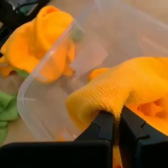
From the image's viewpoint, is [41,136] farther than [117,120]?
Yes

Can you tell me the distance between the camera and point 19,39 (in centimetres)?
38.1

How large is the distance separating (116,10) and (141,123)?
15.9 centimetres

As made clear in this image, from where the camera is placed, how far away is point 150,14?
12.28 inches

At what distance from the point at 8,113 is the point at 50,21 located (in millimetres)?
250

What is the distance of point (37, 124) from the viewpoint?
7.68 inches

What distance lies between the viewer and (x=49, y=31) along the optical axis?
1.162 feet

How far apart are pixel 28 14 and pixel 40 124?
0.376m

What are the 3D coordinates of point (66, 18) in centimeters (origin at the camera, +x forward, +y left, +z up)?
(37.5, 4.3, 16.0)

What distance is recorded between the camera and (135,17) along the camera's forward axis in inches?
6.72

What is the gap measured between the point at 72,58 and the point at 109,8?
9.1 centimetres

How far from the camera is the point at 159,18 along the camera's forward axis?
301 millimetres

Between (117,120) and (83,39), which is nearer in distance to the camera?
(117,120)

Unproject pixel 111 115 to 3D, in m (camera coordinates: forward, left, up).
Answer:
(0.082, -0.015, -0.017)

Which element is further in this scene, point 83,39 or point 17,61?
point 17,61

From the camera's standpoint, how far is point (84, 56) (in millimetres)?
251

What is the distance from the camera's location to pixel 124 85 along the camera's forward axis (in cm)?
10.5

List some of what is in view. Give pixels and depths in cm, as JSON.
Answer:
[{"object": "orange towel", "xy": [136, 79], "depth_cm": 11.6}]
